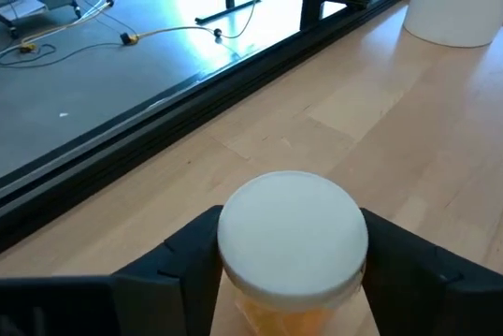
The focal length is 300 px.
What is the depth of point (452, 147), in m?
0.214
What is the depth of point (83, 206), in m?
0.179
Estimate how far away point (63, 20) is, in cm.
246.9
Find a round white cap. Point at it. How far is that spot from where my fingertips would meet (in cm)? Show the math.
Where the fingertips would meet: pixel (291, 224), depth ≈ 11.0 cm
Round white cap: pixel (293, 238), depth ≈ 9.0 cm
Forward = object depth - fingertip depth = 9.0 - 11.0 = -2.0 cm
Right of the fingertips ≈ -0.1 cm
Down from the fingertips ≈ 0.1 cm
Straight-line distance = √(forward² + right² + down²) = √((-2.0)² + (-0.1)² + 0.1²) = 2.0 cm
